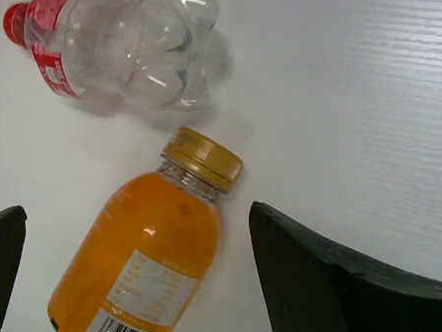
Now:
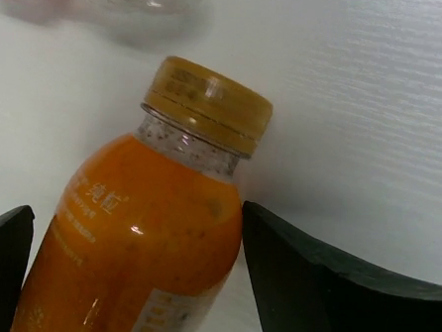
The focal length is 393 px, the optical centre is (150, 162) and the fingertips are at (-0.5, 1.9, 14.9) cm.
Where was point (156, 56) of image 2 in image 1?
[173, 130]
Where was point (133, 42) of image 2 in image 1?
[161, 127]
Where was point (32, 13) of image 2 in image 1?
[96, 109]
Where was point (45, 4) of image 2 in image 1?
[106, 103]
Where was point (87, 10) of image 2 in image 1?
[134, 107]
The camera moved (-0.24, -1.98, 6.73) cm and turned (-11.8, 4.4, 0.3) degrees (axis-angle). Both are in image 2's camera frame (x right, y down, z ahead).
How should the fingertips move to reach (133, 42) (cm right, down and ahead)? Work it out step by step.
Match in image 1: (161, 127)
Lens distortion: small
Corrected for the turn = (161, 127) rotated by (11.8, -4.4, -0.3) degrees = (130, 43)
Shift in x = 130 - 133 = -3 px, too small to triangulate
Depth by eye ~ 15.9 cm
Right of the camera = (x - centre x) * depth / focal length = (133 - 150) * 15.9 / 393 = -0.7 cm
Down from the camera = (y - centre y) * depth / focal length = (42 - 162) * 15.9 / 393 = -4.9 cm
From the fingertips = (right, down, depth) - fingertips = (-0.7, -4.9, 15.9) - (-0.5, 1.9, 14.9) = (-0.2, -6.8, 1.0) cm
Would closing now pinch that exact spot? no
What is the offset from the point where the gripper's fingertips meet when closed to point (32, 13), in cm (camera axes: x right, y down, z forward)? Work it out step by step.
Match in image 1: (96, 109)
Lens distortion: small
Corrected for the turn = (96, 109) rotated by (11.8, -4.4, -0.3) degrees = (61, 22)
Shift in x = 61 - 32 = 29 px
Pixels from centre = 61 - 150 = -89 px
Depth = (focal length * move right - pixels from centre * move ahead) / shift = (393 * (-0.24) - (-89) * 6.73) / 29 = (-94.32 - (-598.97)) / 29 = 504.65 / 29 = 17.4 cm
Right of the camera = (x - centre x) * depth / focal length = (32 - 150) * 17.4 / 393 = -5.2 cm
Down from the camera = (y - centre y) * depth / focal length = (13 - 162) * 17.4 / 393 = -6.6 cm
From the fingertips = (right, down, depth) - fingertips = (-5.2, -6.6, 17.4) - (-0.5, 1.9, 14.9) = (-4.7, -8.5, 2.5) cm
Would closing now pinch that exact spot? no
